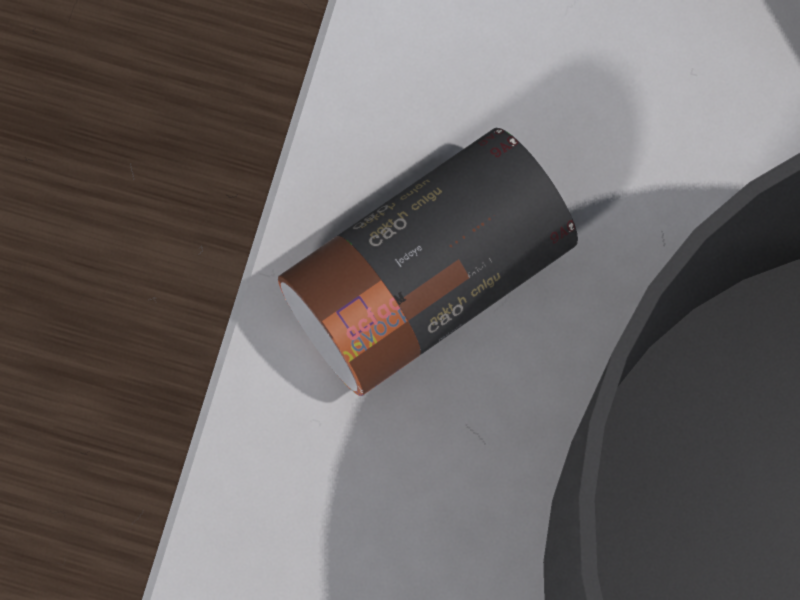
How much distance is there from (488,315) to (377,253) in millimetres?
42

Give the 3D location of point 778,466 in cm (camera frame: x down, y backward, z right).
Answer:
(3.8, -56.5, 8.7)

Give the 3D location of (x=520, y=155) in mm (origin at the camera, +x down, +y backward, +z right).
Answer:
(-32, -550, 27)

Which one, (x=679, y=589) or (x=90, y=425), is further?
(x=90, y=425)

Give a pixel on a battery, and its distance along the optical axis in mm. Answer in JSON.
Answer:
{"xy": [429, 260], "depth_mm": 543}

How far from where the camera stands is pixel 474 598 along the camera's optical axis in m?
0.559

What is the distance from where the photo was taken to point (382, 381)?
55.4cm

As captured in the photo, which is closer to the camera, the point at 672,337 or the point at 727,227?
the point at 727,227

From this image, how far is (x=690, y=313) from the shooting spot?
572mm

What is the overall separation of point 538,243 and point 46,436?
0.892 m

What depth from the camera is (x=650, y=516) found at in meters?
0.561

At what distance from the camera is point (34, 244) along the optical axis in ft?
4.699

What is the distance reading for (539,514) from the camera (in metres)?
0.564

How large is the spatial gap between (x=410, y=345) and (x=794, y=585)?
10.4 cm

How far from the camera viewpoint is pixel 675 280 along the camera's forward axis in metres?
0.487

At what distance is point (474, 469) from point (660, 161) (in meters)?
0.087

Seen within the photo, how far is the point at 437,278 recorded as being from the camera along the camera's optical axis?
0.543 m

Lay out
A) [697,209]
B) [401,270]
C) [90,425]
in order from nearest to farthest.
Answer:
1. [401,270]
2. [697,209]
3. [90,425]
